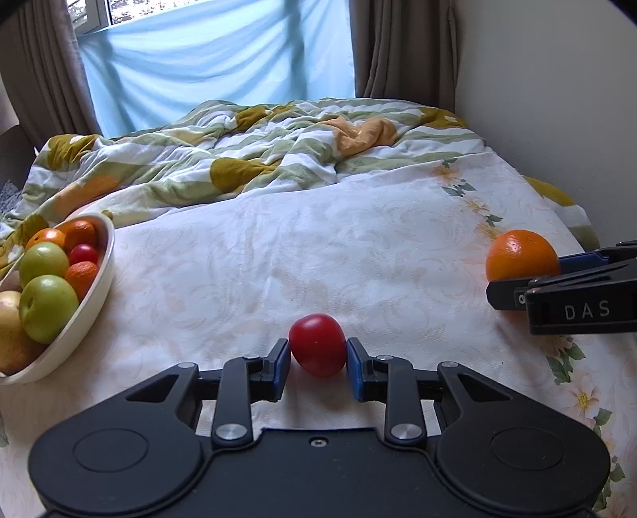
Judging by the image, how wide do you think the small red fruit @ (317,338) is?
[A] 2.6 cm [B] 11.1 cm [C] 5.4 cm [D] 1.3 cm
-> [A]
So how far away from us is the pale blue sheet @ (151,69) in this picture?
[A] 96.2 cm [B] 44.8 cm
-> [A]
